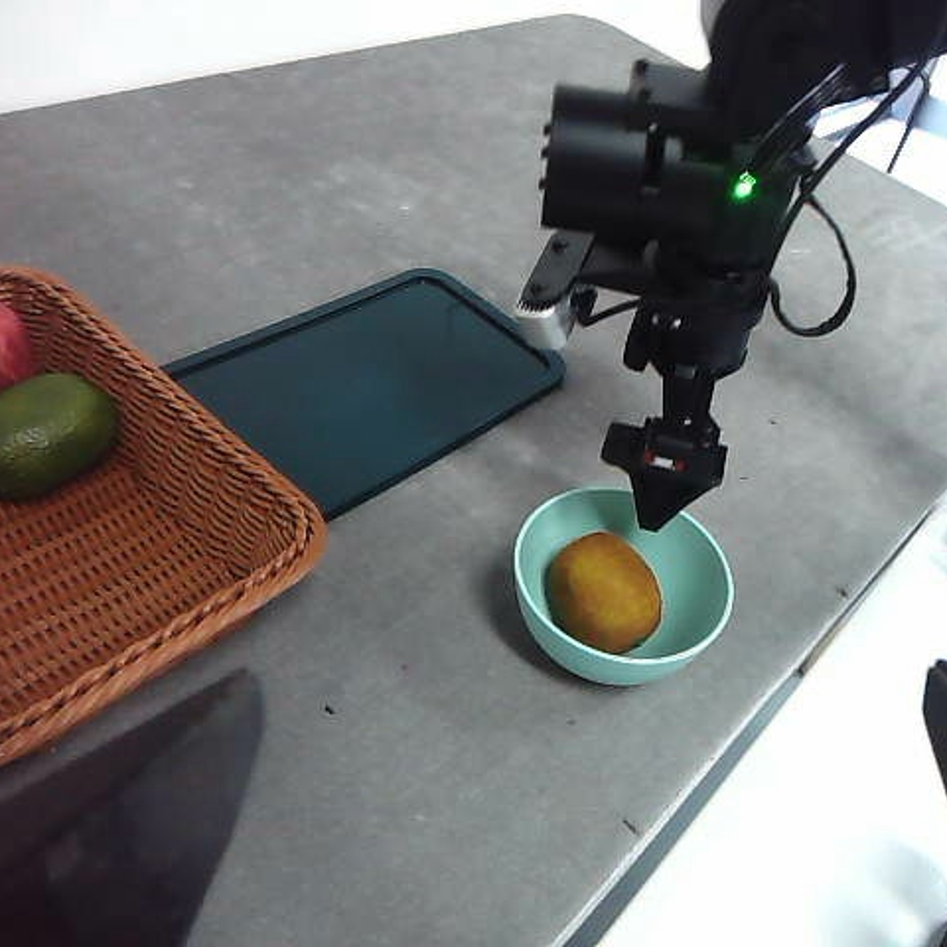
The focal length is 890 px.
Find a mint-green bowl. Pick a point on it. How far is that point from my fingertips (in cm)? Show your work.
Where the fingertips would meet: at (604, 690), depth ≈ 12.3 cm
Mint-green bowl: at (693, 592), depth ≈ 50.6 cm
Forward = object depth − fingertip depth = 50.6 − 12.3 = 38.3 cm
Right of the fingertips ≈ 5.3 cm
Down from the fingertips ≈ 3.7 cm
Distance = √(forward² + right² + down²) = √(38.3² + 5.3² + 3.7²) = 38.8 cm
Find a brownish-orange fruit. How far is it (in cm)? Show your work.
Pixel: (606, 592)
Edges: (560, 552), (645, 637)
Size in the image = √((645 − 560)² + (637 − 552)²) = 120 px
True size ≈ 6.7 cm
Distance = focal length × true size ÷ size in the image = 890 × 6.7 ÷ 120 = 49.7 cm
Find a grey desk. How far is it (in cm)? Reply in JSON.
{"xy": [425, 768], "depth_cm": 43.4}
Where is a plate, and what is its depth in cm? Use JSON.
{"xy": [365, 387], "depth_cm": 61.0}
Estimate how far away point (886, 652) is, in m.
0.54
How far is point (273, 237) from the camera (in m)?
0.71
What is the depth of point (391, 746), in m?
0.44
